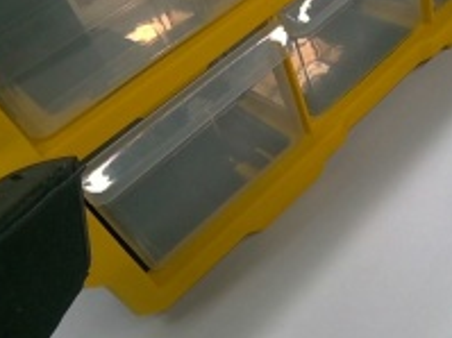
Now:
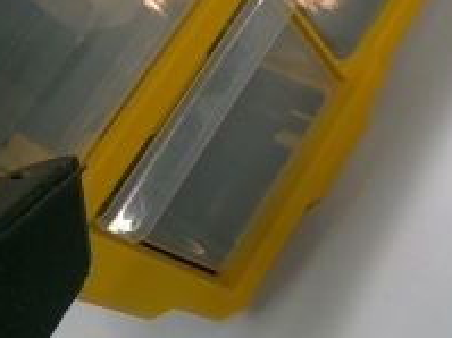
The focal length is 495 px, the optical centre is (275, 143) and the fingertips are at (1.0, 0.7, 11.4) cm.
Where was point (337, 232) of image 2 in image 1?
[268, 264]
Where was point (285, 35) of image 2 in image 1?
[272, 77]
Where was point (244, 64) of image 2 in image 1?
[237, 83]
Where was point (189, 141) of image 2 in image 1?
[173, 131]
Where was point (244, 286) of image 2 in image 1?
[171, 288]
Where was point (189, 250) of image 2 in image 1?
[134, 238]
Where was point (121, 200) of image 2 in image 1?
[100, 161]
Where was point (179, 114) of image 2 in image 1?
[171, 106]
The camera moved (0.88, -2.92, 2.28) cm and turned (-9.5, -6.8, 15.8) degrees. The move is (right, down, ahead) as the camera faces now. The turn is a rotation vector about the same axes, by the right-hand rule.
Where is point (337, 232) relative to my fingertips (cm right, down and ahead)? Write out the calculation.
Same point in image 1: (268, 264)
Lens distortion: small
With the camera's turn undone = (268, 264) rotated by (9.5, 6.8, -15.8) degrees = (347, 171)
Shift in y = 171 − 232 = -61 px
Pixels from centre = 171 − 143 = 28 px
Depth = (focal length × move down − pixels from centre × move ahead) / shift = (495 × (-2.92) − 28 × 2.28) / (-61) = (-1445.4 − 63.84) / (-61) = -1509.24 / (-61) = 24.7 cm
Right of the camera = (x − centre x) × depth / focal length = (337 − 275) × 24.7 / 495 = 3.1 cm
Down from the camera = (y − centre y) × depth / focal length = (232 − 143) × 24.7 / 495 = 4.4 cm
Offset = (right, down, depth) − fingertips = (3.1, 4.4, 24.7) − (1.0, 0.7, 11.4) = (2.1, 3.7, 13.3) cm
Between the fingers? no
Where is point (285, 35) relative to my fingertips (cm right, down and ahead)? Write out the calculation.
Same point in image 1: (272, 77)
Lens distortion: small
With the camera's turn undone = (272, 77) rotated by (9.5, 6.8, -15.8) degrees = (301, -13)
Shift in y = -13 − 35 = -48 px
Pixels from centre = -13 − 143 = -156 px
Depth = (focal length × move down − pixels from centre × move ahead) / shift = (495 × (-2.92) − (-156) × 2.28) / (-48) = (-1445.4 − (-355.68)) / (-48) = -1089.72 / (-48) = 22.7 cm
Right of the camera = (x − centre x) × depth / focal length = (285 − 275) × 22.7 / 495 = 0.5 cm
Down from the camera = (y − centre y) × depth / focal length = (35 − 143) × 22.7 / 495 = -5.0 cm
Offset = (right, down, depth) − fingertips = (0.5, -5.0, 22.7) − (1.0, 0.7, 11.4) = (-0.5, -5.7, 11.3) cm
Between the fingers? no
